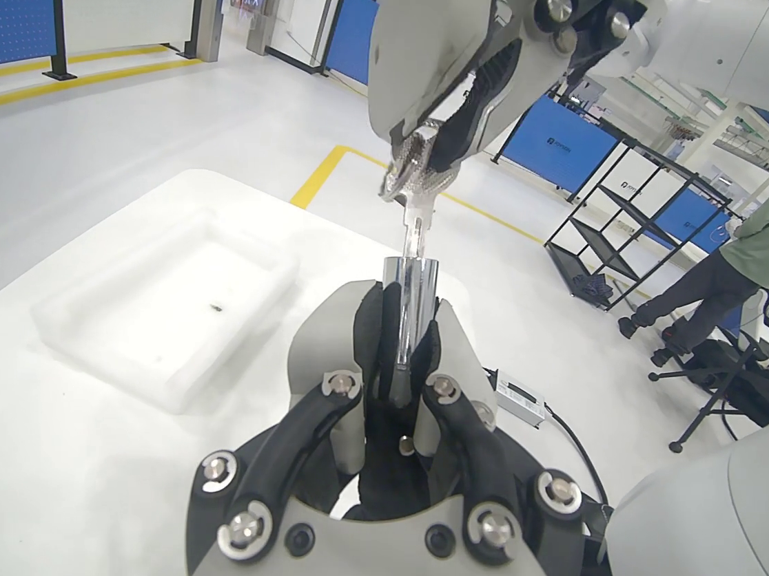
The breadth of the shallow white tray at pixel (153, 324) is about 17 cm.
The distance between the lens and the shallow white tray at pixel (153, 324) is 36 cm.
